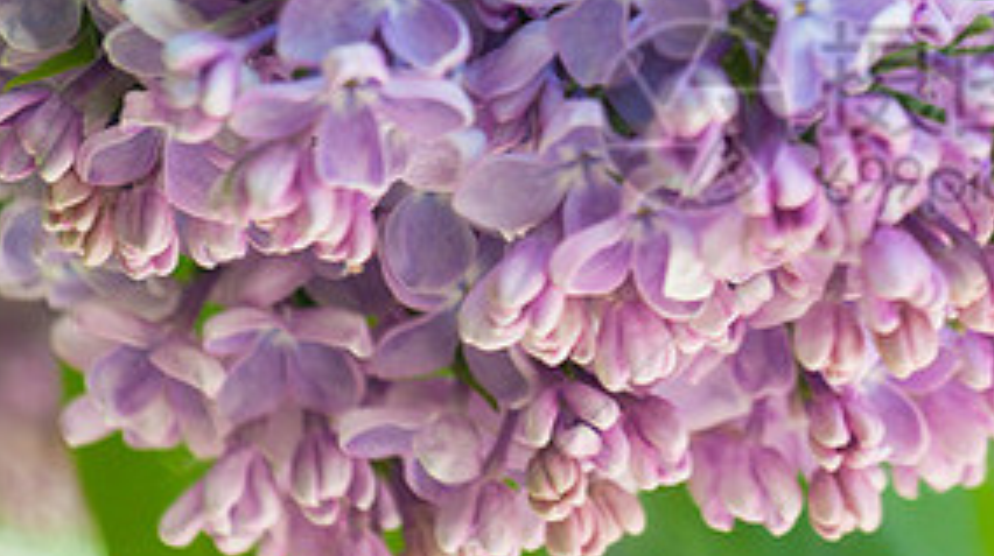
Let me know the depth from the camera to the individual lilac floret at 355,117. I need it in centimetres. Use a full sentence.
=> Measured from the camera, the individual lilac floret at 355,117 is 28.8 centimetres away.
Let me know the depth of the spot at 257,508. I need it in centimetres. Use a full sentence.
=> Measured from the camera, the spot at 257,508 is 32.5 centimetres away.
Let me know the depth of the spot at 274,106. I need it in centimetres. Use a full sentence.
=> Measured from the camera, the spot at 274,106 is 28.8 centimetres away.
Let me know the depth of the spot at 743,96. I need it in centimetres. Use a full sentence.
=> Measured from the camera, the spot at 743,96 is 29.0 centimetres away.
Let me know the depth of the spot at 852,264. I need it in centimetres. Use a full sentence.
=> Measured from the camera, the spot at 852,264 is 29.5 centimetres away.
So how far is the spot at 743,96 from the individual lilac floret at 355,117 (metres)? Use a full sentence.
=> From the spot at 743,96 to the individual lilac floret at 355,117 it is 0.028 metres.
